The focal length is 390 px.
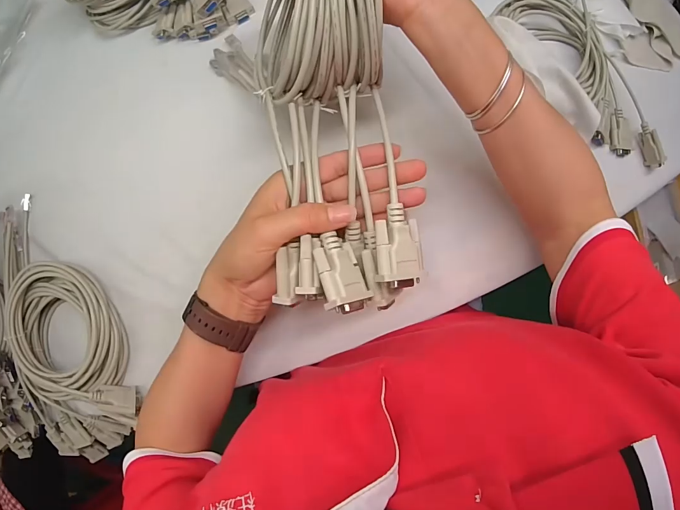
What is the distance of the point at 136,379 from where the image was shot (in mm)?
376

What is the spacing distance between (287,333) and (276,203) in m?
0.16

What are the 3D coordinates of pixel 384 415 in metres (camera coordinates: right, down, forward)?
(0.027, 0.090, 0.207)

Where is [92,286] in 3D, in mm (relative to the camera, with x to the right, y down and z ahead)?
(-250, 39, 344)

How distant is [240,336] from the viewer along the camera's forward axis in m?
0.29

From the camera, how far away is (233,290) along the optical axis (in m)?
0.28

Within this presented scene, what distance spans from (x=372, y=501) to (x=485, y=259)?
28.2cm

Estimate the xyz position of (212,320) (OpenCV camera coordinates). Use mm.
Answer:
(-94, 51, 282)

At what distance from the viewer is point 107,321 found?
13.74 inches

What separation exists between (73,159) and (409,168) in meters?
0.39

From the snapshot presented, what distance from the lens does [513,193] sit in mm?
301

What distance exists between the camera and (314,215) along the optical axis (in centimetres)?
25.0

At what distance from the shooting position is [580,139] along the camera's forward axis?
25.7 centimetres

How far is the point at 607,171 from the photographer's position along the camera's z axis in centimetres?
36.7

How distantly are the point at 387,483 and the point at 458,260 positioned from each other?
0.845ft

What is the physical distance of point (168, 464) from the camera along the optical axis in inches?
10.39

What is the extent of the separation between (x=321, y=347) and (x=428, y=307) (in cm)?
11.0
